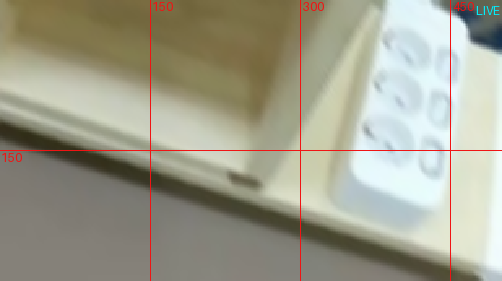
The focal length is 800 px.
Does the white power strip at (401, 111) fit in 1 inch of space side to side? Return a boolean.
False
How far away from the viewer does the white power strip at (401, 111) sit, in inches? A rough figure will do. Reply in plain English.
From where the picture was taken, the white power strip at (401, 111) is about 21 inches away.
